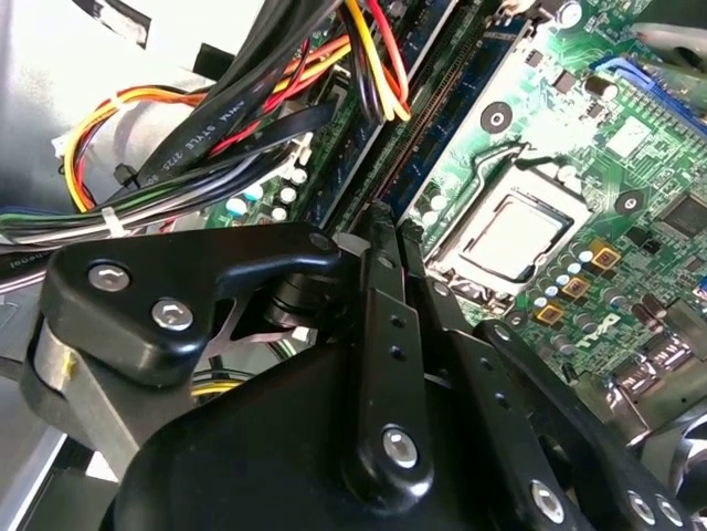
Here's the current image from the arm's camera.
I'd like to know the distance between point column 497, row 66 and point column 581, row 143. Answer in meters. Round it.
0.06 metres.
Give the 3D distance separating point column 40, row 472 and point column 593, row 139. Answer in meters. Round it.
0.21 metres.
i need the depth for point column 497, row 66
Answer in meters. Round it.
0.14 metres.
What's the depth of point column 514, row 363 in this frame in meters? Round it.
0.11 metres.
